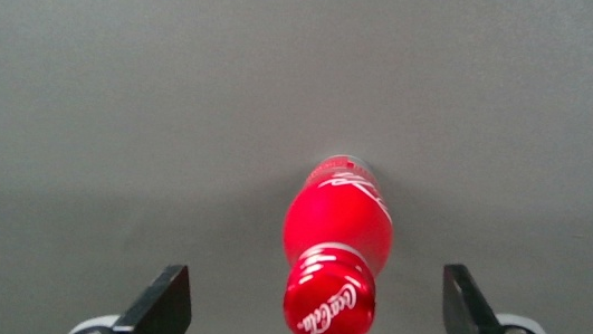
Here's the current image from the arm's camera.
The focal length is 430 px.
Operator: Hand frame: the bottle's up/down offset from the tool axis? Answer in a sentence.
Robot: Measured in the wrist cam image, the bottle's vertical distance from the end effector's aim line is 0.4 inches up.
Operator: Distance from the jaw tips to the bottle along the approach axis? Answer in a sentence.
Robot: Along the gripper's pointing direction, the bottle lies ahead of the fingertips by 0.8 inches.
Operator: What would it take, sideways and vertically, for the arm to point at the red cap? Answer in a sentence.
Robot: Getting the TCP in line with the red cap takes 0.3 inches right and 0.0 inches down.
